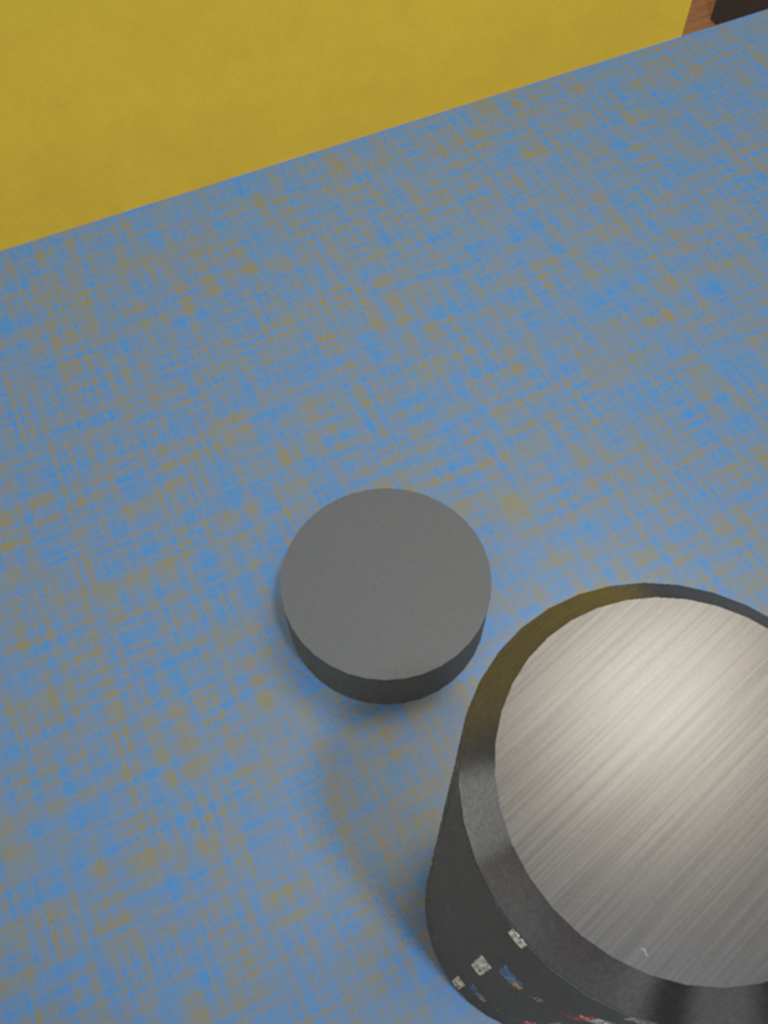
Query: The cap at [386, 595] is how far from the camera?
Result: Around 24.4 cm.
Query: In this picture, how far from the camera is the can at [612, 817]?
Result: Around 10.6 cm.
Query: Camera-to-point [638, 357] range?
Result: Around 30.9 cm.
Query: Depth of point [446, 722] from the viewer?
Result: Around 24.8 cm.
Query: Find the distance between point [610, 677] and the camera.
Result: Around 11.4 cm.
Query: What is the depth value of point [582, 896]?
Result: Around 10.2 cm.
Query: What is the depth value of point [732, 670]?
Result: Around 11.5 cm.
